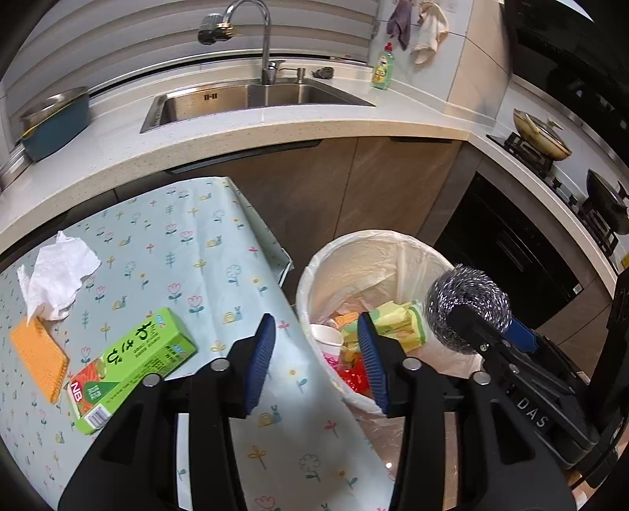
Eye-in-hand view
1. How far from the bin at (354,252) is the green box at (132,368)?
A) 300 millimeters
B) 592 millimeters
A
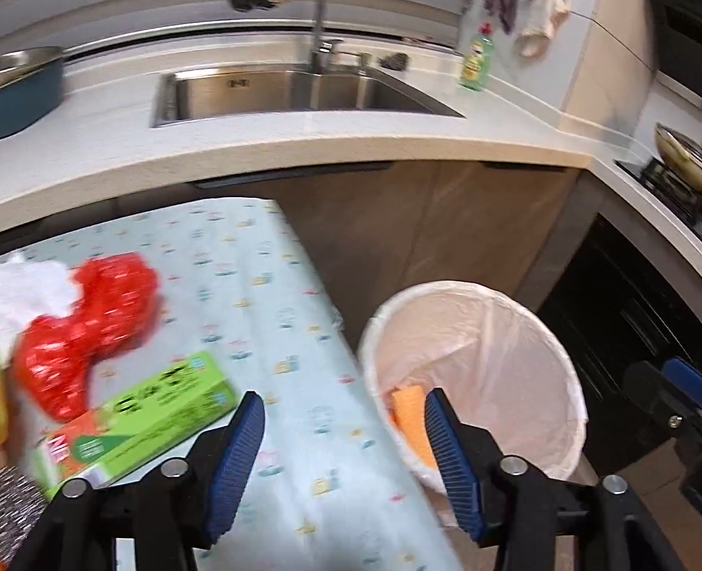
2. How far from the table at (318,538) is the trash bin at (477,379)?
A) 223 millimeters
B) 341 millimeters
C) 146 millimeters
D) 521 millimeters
B
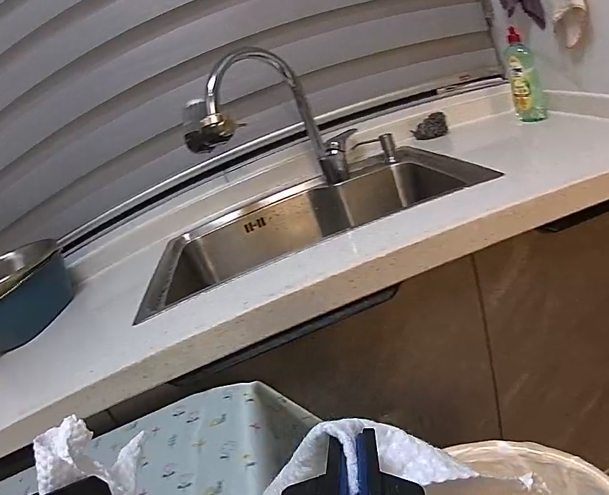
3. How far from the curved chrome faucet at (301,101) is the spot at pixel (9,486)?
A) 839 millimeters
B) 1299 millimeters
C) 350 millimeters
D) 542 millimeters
A
